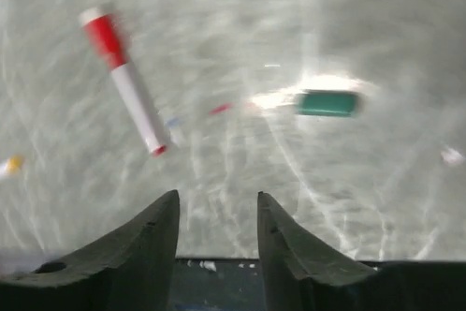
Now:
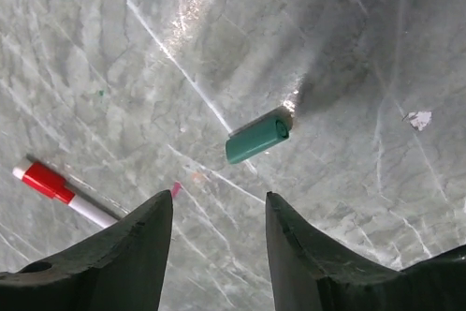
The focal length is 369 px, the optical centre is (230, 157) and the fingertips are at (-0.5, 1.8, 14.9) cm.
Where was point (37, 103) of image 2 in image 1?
out of view
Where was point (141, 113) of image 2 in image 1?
[246, 31]
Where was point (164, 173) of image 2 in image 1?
[220, 90]
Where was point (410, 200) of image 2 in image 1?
[398, 210]
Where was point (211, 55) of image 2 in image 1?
[342, 24]
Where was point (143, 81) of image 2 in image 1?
[269, 8]
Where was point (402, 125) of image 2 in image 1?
[435, 153]
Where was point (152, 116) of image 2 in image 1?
[250, 40]
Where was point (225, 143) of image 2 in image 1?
[294, 94]
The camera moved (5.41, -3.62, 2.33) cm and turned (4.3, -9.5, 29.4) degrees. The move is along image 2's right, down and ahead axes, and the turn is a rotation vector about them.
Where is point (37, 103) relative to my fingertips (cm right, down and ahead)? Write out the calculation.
In image 1: out of view, so can't triangulate
Estimated depth ≈ 20.7 cm
Right of the camera = (x − centre x) × depth / focal length = (37 − 230) × 20.7 / 369 = -10.8 cm
Down from the camera = (y − centre y) × depth / focal length = (103 − 157) × 20.7 / 369 = -3.0 cm
From the fingertips = (right, down, depth) − fingertips = (-10.8, -3.0, 20.7) − (-0.5, 1.8, 14.9) = (-10.3, -4.8, 5.8) cm
Is that point where the fingertips would close? no
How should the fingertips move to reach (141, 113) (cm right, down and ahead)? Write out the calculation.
In image 1: (246, 31)
Lens distortion: small
Corrected for the turn = (246, 31) rotated by (-4.3, 9.5, -29.4) degrees = (248, 52)
Disparity in x = 248 − 141 = 107 px
Pixels from centre = 248 − 230 = 18 px
Depth = (focal length × move right − pixels from centre × move ahead) / disparity = (369 × 5.41 − 18 × 2.33) / 107 = (1996.29 − 41.94) / 107 = 1954.35 / 107 = 18.3 cm
Right of the camera = (x − centre x) × depth / focal length = (141 − 230) × 18.3 / 369 = -4.4 cm
Down from the camera = (y − centre y) × depth / focal length = (113 − 157) × 18.3 / 369 = -2.2 cm
From the fingertips = (right, down, depth) − fingertips = (-4.4, -2.2, 18.3) − (-0.5, 1.8, 14.9) = (-3.9, -4.0, 3.4) cm
Is that point where the fingertips would close? no
